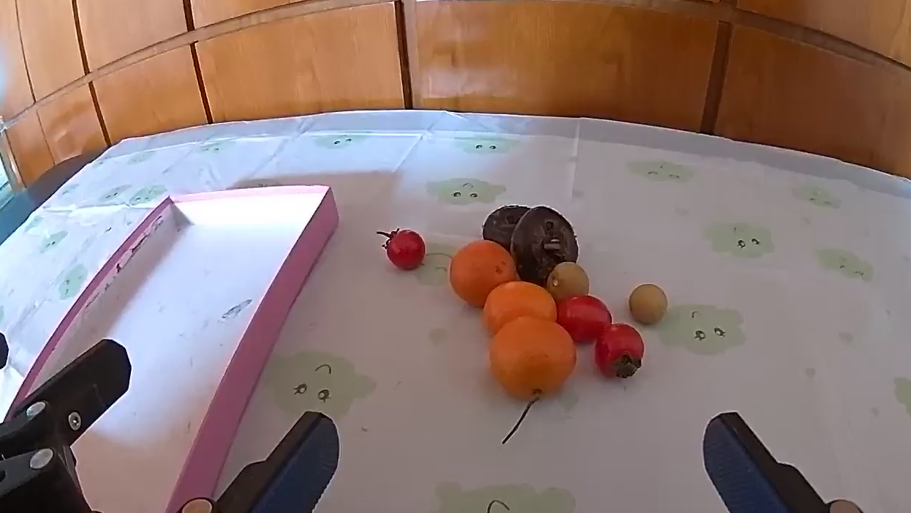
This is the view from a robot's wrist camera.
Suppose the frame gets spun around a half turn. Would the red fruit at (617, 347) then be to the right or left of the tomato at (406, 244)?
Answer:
left
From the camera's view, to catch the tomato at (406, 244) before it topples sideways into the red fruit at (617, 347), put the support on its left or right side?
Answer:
right
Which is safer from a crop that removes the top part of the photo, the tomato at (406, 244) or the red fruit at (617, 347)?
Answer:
the red fruit
